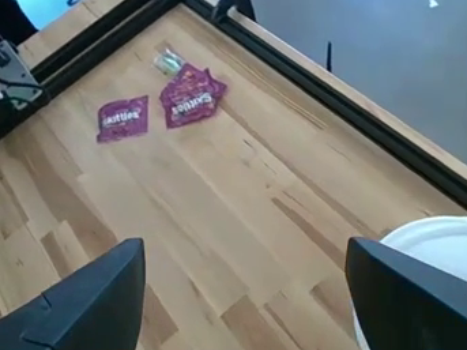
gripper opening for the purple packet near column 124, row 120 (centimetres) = 7.9
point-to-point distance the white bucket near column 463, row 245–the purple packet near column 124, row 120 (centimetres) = 48.1
